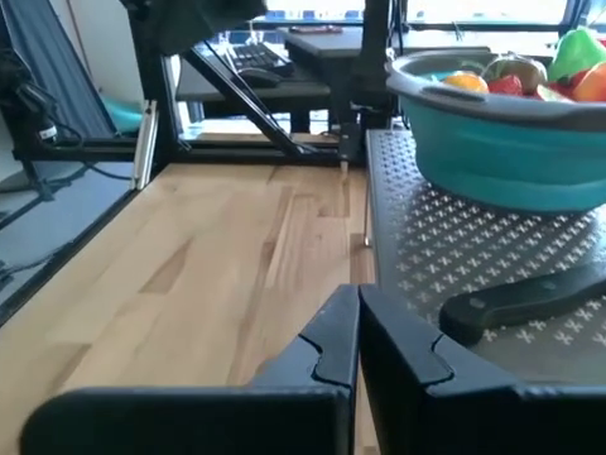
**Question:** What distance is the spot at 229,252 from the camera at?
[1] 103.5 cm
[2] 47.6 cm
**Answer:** 2

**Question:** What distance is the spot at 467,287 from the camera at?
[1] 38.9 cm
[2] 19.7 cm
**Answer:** 2

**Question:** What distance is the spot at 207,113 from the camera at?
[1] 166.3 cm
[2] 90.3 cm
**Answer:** 2

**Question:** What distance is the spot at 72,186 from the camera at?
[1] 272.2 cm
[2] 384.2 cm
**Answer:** 1

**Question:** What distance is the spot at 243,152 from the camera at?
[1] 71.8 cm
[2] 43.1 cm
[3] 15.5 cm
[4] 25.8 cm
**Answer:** 1

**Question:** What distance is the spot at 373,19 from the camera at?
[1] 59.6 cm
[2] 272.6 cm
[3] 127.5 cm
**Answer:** 1

